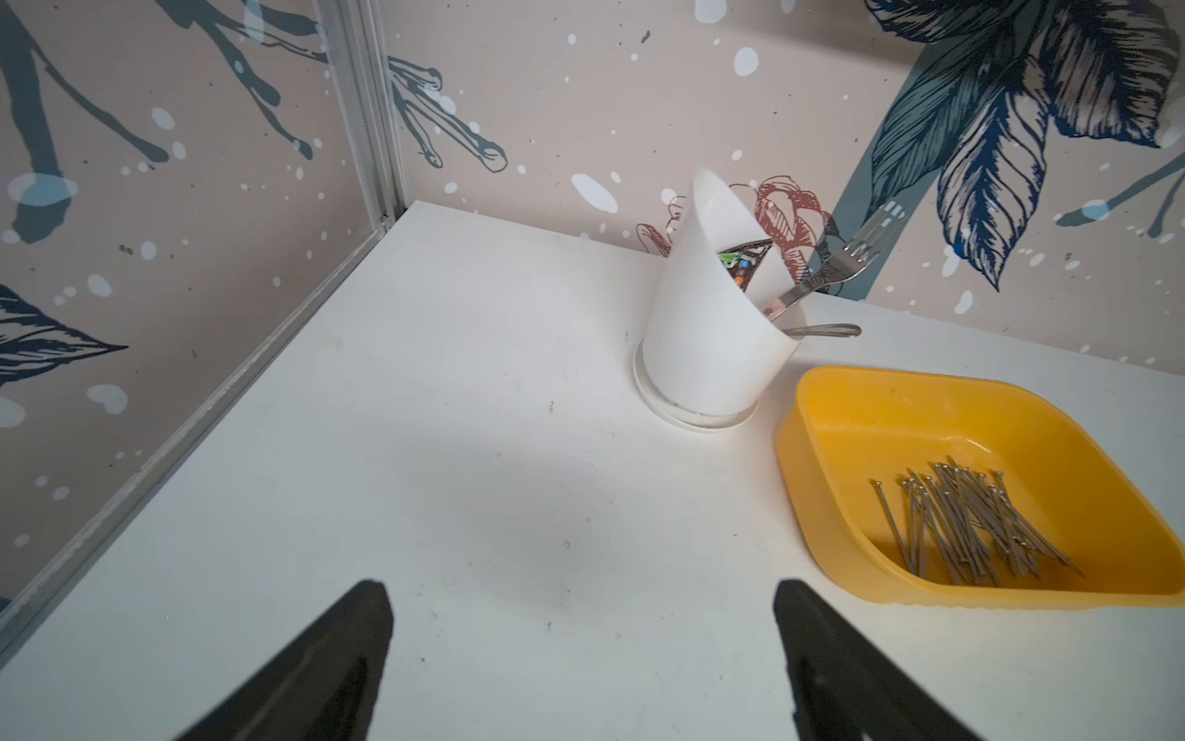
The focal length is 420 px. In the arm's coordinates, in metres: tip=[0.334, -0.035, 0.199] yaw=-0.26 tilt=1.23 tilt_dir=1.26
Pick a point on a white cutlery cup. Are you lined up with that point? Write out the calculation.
White cutlery cup: pixel (712, 347)
Where the gripper would land if lowered vertically: (539, 705)
Gap right in the image ≈ 0.099 m
Gap up in the image ≈ 0.174 m
Image right, in the arm's axes = (cos(yaw), sin(yaw)) = (cos(-0.26), sin(-0.26)) = (0.966, -0.257)
Image up, in the arm's axes = (-sin(yaw), cos(yaw)) = (0.257, 0.966)
Move = gap right · image right + gap up · image up = 0.099 · (0.966, -0.257) + 0.174 · (0.257, 0.966) = (0.140, 0.143) m
Goal = tip + move = (0.334, -0.035) + (0.140, 0.143) = (0.474, 0.108) m
Length of the move = √(0.140² + 0.143²) = 0.200 m
Lined up (within 0.02 m)? 0.200 ≥ 0.02, so no
